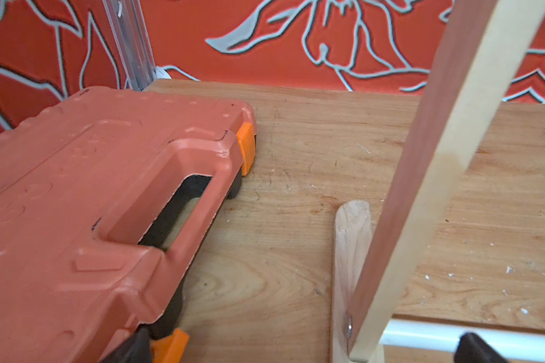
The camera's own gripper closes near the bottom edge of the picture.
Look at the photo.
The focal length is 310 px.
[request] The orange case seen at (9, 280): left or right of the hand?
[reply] left
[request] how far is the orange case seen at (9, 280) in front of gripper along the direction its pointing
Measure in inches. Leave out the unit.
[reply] 1.9
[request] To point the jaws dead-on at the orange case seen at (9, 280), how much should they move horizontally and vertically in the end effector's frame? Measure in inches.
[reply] left: 5.6, down: 0.9
